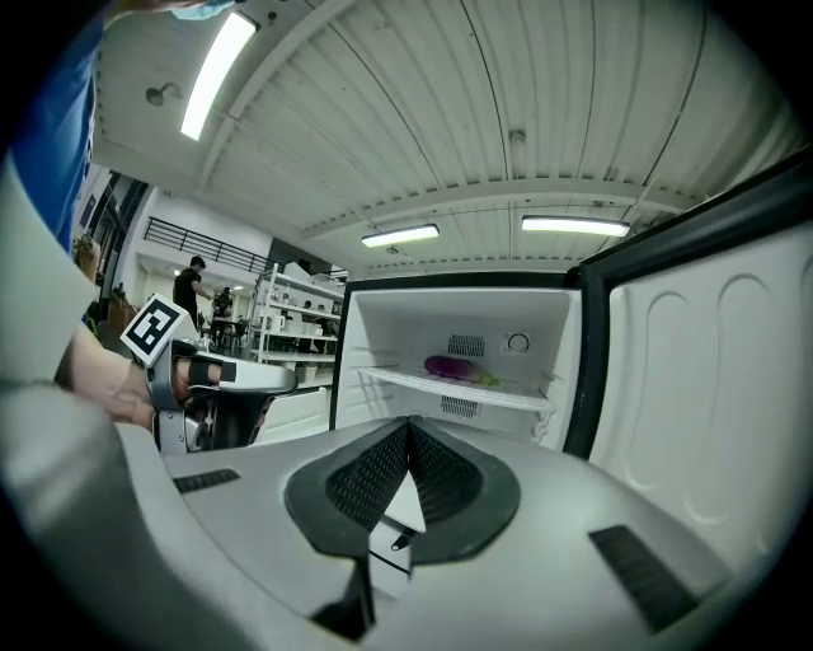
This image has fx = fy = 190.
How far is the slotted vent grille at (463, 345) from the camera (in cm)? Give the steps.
True span ≈ 8.6 cm
Edge pixels: (449, 344), (484, 347)
Span in the image = √((484 - 449)² + (347 - 344)²) = 35 px
Depth = focal length × true span / span in the image = 190 × 8.6 / 35 = 46.7 cm
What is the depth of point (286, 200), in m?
2.206
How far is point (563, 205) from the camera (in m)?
1.610
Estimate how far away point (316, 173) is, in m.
1.759
